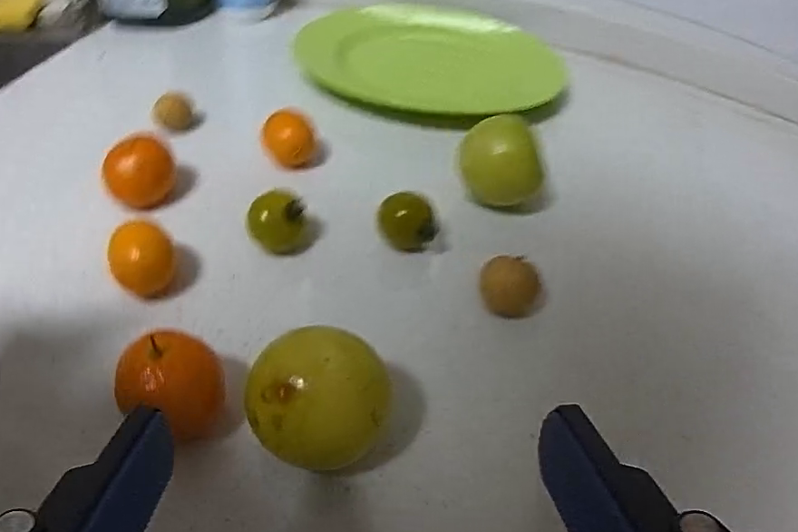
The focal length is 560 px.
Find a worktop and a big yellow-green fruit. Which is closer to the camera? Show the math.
Worktop: at (664, 321), depth ≈ 24.3 cm
Big yellow-green fruit: at (319, 398), depth ≈ 16.0 cm
Depths: 16.0 < 24.3
Closer to the camera: big yellow-green fruit
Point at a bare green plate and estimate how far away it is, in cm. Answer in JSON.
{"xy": [428, 70], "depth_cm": 42.8}
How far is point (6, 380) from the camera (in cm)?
20.2
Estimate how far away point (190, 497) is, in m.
0.17
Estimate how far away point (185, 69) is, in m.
0.43
